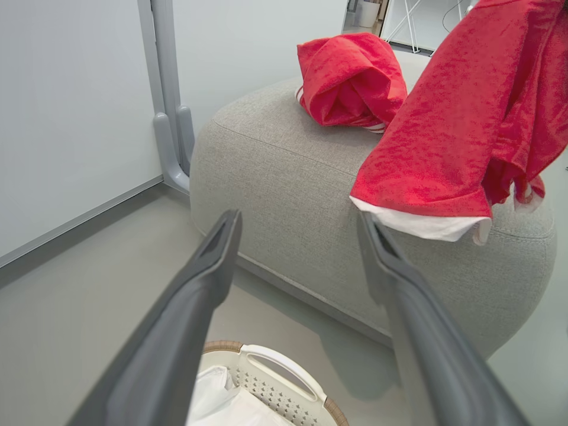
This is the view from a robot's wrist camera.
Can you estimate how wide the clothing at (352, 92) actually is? I'd say 12.6 cm.
